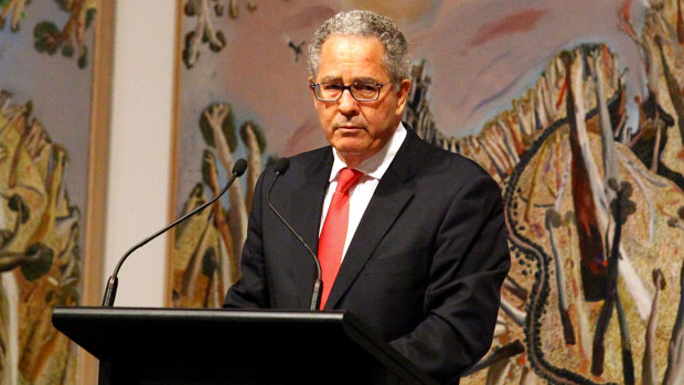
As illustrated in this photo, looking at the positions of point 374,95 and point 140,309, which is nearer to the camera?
point 140,309

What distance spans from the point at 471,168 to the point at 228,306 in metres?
0.83

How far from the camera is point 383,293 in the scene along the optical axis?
561 centimetres

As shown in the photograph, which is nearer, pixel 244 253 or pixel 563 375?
pixel 244 253

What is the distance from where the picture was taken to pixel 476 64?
8484mm

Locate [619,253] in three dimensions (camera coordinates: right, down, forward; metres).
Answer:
(1.06, 0.23, 7.81)

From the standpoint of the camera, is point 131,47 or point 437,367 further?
point 131,47

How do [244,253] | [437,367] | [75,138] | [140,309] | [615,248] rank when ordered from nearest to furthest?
[140,309]
[437,367]
[244,253]
[615,248]
[75,138]

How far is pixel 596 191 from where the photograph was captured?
26.0 ft

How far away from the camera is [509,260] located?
572 centimetres

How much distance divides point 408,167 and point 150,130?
3.73 m

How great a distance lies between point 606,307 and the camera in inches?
308

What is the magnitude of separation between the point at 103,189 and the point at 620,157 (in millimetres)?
2793

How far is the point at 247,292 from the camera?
6102 mm

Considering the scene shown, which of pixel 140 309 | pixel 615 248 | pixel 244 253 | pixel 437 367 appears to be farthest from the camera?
pixel 615 248

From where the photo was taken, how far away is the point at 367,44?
587 centimetres

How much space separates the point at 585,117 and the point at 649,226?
55 centimetres

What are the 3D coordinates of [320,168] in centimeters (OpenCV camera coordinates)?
(-7, -7, 630)

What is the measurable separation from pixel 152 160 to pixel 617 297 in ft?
8.81

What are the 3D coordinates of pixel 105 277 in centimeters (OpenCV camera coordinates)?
(-111, 40, 958)

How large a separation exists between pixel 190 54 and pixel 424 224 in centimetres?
395

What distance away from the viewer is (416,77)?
8.61 m

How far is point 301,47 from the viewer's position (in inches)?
362
